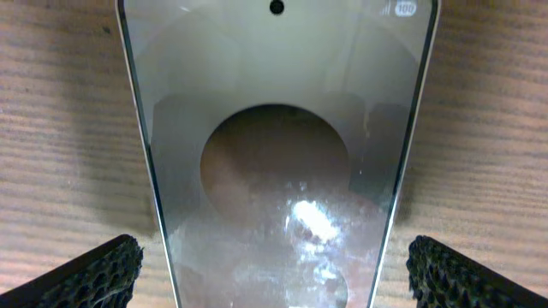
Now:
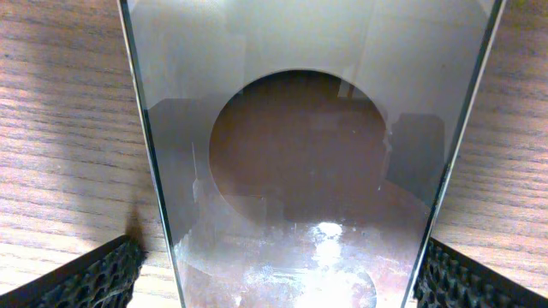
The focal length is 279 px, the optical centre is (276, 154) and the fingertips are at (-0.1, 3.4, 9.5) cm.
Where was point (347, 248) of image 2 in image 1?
[320, 248]
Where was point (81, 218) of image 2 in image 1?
[89, 227]
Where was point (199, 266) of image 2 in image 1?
[193, 267]
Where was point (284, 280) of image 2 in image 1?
[267, 277]
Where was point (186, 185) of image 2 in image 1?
[183, 197]
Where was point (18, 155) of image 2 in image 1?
[33, 173]
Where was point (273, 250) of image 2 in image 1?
[256, 252]
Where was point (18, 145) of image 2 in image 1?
[33, 165]
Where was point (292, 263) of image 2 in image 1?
[273, 262]
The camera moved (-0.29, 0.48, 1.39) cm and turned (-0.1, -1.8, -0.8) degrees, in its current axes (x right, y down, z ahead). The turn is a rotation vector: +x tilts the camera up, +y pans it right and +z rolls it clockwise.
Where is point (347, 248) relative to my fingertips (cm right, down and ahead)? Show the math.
Match in image 1: (320, 248)
Lens distortion: small
Corrected for the turn = (320, 248) rotated by (0.1, 1.8, 0.8) degrees = (328, 249)
Parallax in x = 328 - 347 = -19 px
Pixels from centre = 328 - 276 = 52 px
Depth = (focal length × move right - pixels from centre × move ahead) / parallax = (279 × (-0.29) - 52 × 1.39) / (-19) = (-80.91 - 72.28) / (-19) = -153.19 / (-19) = 8.1 cm
Right of the camera = (x - centre x) × depth / focal length = (347 - 276) × 8.1 / 279 = 2.1 cm
Down from the camera = (y - centre y) × depth / focal length = (248 - 154) × 8.1 / 279 = 2.7 cm
From the fingertips = (right, down, depth) - fingertips = (2.1, 2.7, 8.1) - (-0.1, 3.4, 9.5) = (2.2, -0.7, -1.4) cm
Would the fingertips close on that exact spot? maybe
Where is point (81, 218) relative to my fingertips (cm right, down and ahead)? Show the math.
Match in image 1: (89, 227)
Lens distortion: small
Corrected for the turn = (89, 227) rotated by (0.1, 1.8, 0.8) degrees = (101, 223)
Parallax in x = 101 - 81 = 20 px
Pixels from centre = 101 - 276 = -175 px
Depth = (focal length × move right - pixels from centre × move ahead) / parallax = (279 × (-0.29) - (-175) × 1.39) / 20 = (-80.91 - (-243.25)) / 20 = 162.34 / 20 = 8.1 cm
Right of the camera = (x - centre x) × depth / focal length = (81 - 276) × 8.1 / 279 = -5.7 cm
Down from the camera = (y - centre y) × depth / focal length = (218 - 154) × 8.1 / 279 = 1.9 cm
From the fingertips = (right, down, depth) - fingertips = (-5.7, 1.9, 8.1) - (-0.1, 3.4, 9.5) = (-5.6, -1.5, -1.4) cm
Would the fingertips close on that exact spot? no
